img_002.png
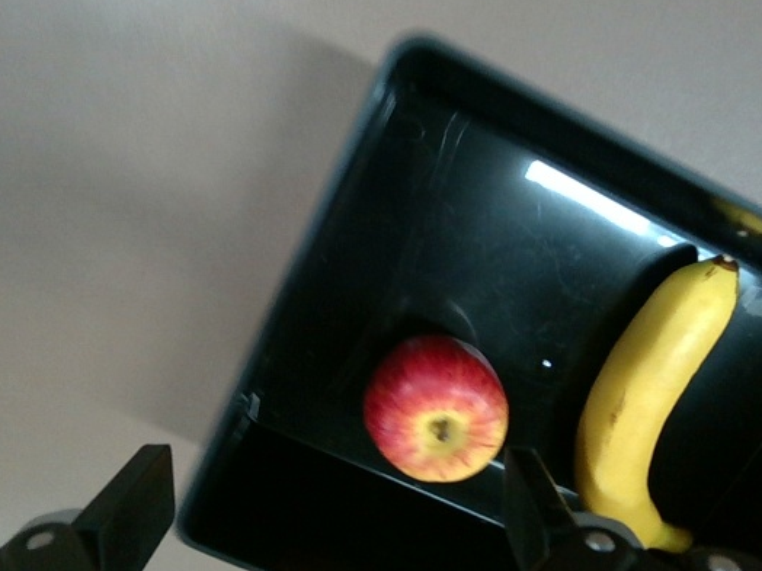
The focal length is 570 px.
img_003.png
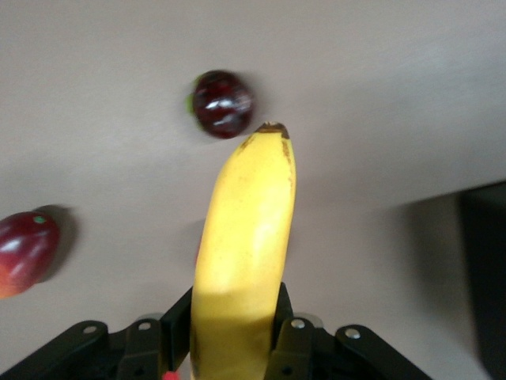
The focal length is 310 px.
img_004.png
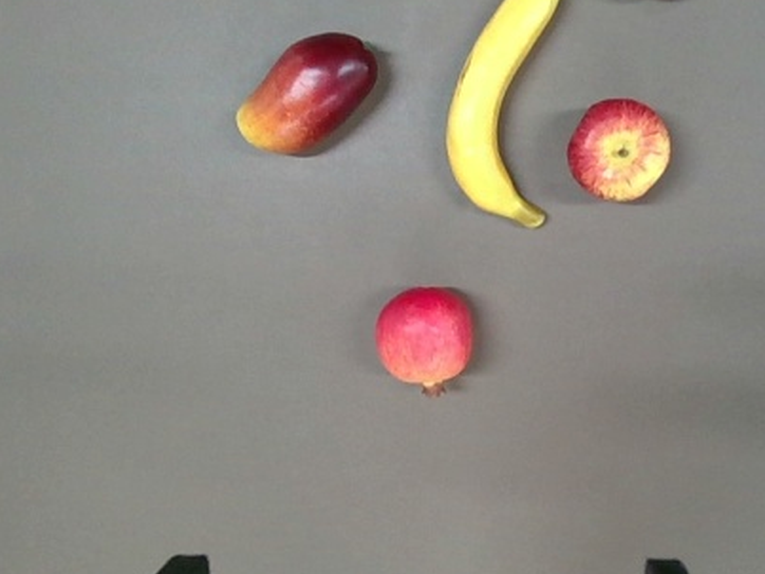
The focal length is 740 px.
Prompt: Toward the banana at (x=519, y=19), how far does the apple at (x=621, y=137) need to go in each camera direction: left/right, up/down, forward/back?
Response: 7.1 cm left, 9.2 cm up, 2.1 cm forward

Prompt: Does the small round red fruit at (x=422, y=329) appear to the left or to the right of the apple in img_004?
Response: left

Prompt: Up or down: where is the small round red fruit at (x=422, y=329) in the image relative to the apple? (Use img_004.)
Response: down

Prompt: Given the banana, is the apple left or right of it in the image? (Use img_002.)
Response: left

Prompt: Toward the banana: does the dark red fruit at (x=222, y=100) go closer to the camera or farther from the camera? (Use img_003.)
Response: closer

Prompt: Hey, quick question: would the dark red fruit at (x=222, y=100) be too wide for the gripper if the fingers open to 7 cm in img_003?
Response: no

